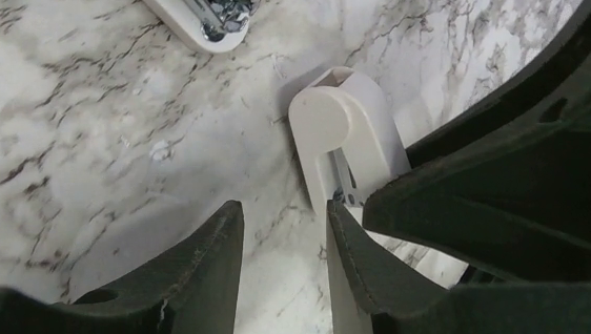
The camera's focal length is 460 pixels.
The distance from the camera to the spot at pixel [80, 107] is 0.13 m.
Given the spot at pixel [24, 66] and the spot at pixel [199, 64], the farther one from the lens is the spot at pixel [199, 64].
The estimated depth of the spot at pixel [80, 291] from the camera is 0.14 m.
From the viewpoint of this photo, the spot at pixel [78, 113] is 0.13 m away.
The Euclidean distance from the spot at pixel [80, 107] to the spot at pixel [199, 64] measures 0.04 m.
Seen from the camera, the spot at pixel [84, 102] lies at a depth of 0.13 m.
